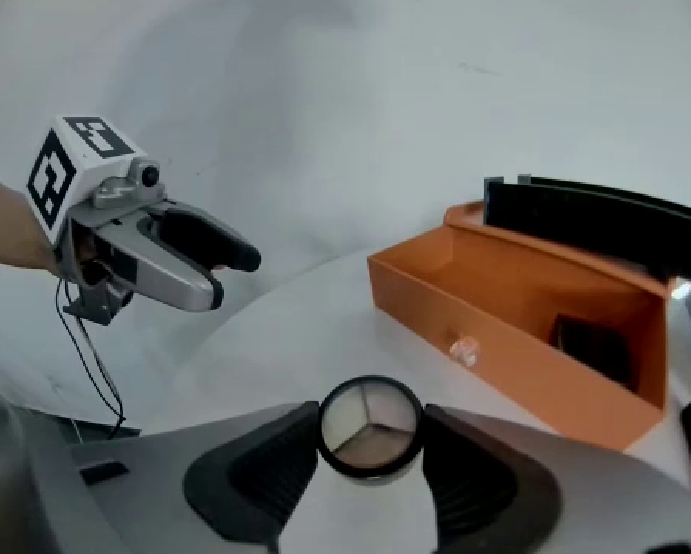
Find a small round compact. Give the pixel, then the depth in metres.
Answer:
[370,431], 0.088 metres

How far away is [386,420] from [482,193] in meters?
0.495

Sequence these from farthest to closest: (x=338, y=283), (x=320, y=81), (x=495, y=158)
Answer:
(x=495, y=158) > (x=320, y=81) > (x=338, y=283)

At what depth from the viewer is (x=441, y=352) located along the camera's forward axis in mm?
172

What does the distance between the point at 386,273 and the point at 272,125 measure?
1.127 feet

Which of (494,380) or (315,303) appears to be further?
(315,303)

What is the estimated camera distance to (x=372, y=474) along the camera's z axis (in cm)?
7.3

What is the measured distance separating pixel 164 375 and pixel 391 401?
808mm

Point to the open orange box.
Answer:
(522, 344)

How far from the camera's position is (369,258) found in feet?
0.715

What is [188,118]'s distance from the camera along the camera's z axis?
1.111 feet

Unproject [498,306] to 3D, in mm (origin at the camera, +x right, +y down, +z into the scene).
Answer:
(156, 29, 207)

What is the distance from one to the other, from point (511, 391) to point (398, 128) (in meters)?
0.423

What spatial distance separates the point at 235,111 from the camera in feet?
1.130

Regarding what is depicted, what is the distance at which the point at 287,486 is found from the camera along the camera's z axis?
0.067 meters

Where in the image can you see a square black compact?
[591,344]

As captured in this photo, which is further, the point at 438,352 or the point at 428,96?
the point at 428,96

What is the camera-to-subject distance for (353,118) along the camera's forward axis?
14.28 inches

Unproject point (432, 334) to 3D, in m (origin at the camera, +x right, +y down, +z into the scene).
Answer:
(0.070, 0.046, 0.176)

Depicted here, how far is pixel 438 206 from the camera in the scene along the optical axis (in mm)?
439
